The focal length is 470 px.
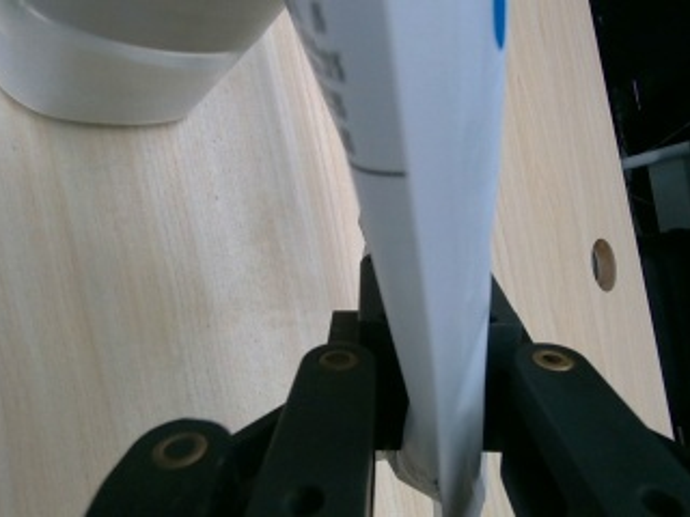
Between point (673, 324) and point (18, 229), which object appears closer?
point (18, 229)

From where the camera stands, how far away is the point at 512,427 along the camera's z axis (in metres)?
0.07

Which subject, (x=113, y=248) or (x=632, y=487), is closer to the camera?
(x=632, y=487)

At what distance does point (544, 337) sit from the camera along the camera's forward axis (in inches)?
13.36

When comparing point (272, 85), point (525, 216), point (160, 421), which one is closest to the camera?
point (160, 421)

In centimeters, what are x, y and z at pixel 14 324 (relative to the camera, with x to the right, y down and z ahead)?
(-10.9, 2.2, 16.2)

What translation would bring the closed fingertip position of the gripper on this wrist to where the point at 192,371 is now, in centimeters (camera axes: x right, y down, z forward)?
(-7.8, 3.9, 8.1)

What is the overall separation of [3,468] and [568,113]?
44.1 cm

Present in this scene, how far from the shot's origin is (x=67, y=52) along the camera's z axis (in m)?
0.13

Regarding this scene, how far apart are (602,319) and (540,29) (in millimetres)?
260

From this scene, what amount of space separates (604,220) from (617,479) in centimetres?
43.5

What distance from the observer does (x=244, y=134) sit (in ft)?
0.72

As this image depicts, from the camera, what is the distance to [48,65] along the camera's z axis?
0.461 feet

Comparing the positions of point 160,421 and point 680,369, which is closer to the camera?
point 160,421

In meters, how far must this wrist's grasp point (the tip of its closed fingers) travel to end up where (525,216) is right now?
0.26

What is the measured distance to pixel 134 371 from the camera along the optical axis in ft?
0.59

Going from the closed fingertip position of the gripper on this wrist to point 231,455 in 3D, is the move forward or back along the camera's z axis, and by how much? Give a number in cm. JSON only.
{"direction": "back", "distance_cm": 5.1}

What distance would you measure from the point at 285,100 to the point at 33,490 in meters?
0.18

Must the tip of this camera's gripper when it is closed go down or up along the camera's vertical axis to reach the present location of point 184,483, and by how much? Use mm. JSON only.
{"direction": "down", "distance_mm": 19}

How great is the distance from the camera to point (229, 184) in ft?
0.69

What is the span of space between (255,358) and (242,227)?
5.8cm

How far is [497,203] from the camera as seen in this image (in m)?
0.33

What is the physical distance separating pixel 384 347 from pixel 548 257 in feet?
1.03

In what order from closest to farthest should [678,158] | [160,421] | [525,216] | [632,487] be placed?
[632,487], [160,421], [525,216], [678,158]

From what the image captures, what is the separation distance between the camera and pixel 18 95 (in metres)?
0.16

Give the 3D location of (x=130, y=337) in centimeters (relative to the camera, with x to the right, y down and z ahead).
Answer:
(-8.0, 2.9, 18.1)

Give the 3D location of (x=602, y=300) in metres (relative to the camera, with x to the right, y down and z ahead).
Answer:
(0.229, 0.037, 0.400)
